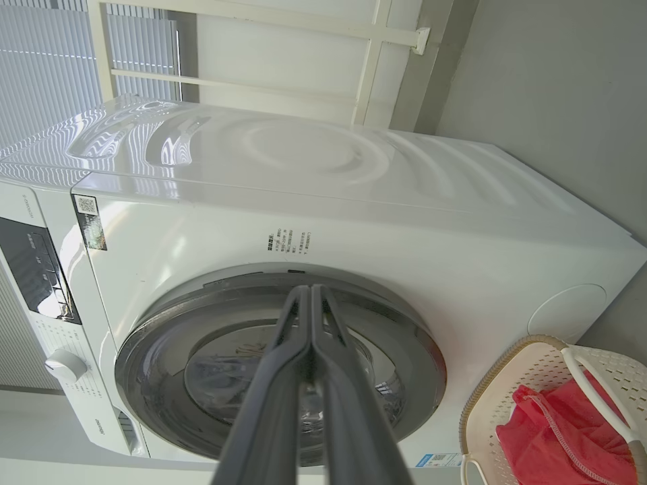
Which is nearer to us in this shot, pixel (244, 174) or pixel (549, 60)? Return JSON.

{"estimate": "pixel (244, 174)"}

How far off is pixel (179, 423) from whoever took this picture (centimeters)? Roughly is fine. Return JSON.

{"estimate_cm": 51}

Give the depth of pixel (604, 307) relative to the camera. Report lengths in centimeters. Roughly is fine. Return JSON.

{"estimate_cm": 46}

